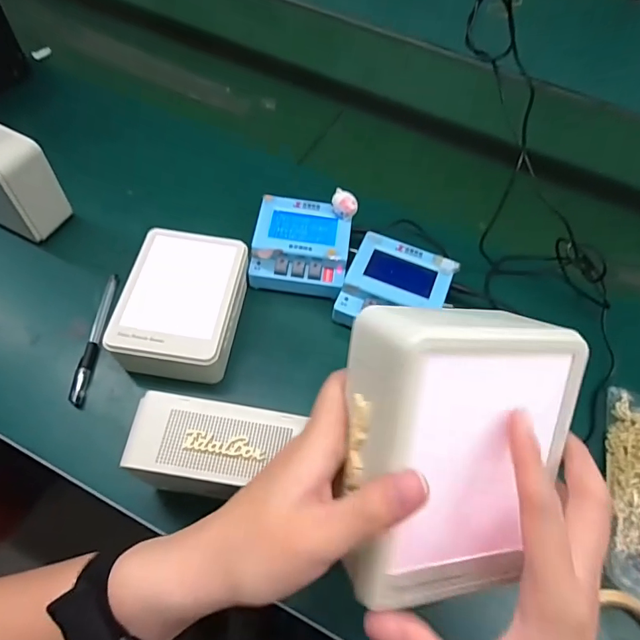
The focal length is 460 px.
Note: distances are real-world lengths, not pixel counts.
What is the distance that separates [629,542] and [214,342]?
38.9 centimetres

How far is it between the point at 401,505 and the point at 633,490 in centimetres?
32.6

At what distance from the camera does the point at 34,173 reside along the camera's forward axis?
46.4 cm

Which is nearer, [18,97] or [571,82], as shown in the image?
[18,97]

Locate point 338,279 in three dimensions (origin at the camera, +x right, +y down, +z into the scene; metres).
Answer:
(0.019, -0.042, 0.482)

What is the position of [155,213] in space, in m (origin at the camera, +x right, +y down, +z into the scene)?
(-0.205, -0.132, 0.570)

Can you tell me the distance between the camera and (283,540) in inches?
7.58

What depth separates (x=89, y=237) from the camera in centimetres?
52.8

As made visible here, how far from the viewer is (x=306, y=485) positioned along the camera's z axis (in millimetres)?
205

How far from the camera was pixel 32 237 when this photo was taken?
501 mm

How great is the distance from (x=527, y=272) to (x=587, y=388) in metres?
0.15

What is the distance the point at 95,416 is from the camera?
427 mm

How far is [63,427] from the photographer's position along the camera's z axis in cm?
41.3

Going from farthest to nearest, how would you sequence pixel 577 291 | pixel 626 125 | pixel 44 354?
pixel 626 125 → pixel 577 291 → pixel 44 354

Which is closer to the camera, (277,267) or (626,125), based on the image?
(277,267)

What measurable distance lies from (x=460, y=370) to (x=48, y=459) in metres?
0.37

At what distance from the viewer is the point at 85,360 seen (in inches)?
17.33

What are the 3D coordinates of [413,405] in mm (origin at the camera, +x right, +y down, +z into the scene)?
(39, 36, 192)

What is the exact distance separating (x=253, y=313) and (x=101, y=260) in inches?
7.41

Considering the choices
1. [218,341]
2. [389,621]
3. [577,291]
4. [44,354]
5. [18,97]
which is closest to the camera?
[389,621]

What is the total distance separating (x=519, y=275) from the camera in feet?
1.78

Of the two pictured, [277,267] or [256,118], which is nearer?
[277,267]

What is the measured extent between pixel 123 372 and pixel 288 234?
217mm
